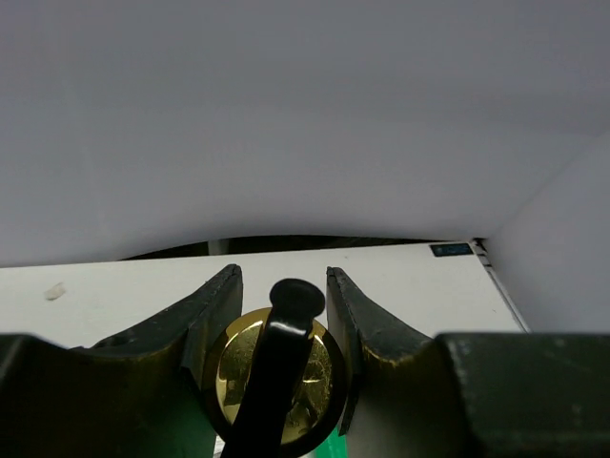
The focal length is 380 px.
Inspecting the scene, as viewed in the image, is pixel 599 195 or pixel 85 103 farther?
pixel 599 195

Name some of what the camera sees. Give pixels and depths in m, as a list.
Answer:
- counter (114, 286): 0.602 m

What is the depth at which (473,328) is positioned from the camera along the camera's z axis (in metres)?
0.717

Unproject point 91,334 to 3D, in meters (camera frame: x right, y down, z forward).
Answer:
(-0.306, 0.150, 0.549)

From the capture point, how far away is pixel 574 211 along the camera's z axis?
2.298 feet

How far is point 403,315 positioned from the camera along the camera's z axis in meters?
0.699

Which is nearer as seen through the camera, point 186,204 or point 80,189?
point 80,189

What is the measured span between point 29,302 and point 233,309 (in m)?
0.583

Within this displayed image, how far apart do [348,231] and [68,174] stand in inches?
19.82

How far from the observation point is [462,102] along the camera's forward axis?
55.3 cm

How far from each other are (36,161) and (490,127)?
665 mm

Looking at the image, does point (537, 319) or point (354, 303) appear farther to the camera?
point (537, 319)

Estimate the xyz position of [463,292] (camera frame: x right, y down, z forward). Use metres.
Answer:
(0.342, 0.123, 0.767)

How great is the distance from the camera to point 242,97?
0.480 m

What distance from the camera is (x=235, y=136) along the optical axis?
528 millimetres

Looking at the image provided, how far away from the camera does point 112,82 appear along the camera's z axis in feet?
1.392

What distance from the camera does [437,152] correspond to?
631 mm

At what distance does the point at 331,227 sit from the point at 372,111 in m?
0.275
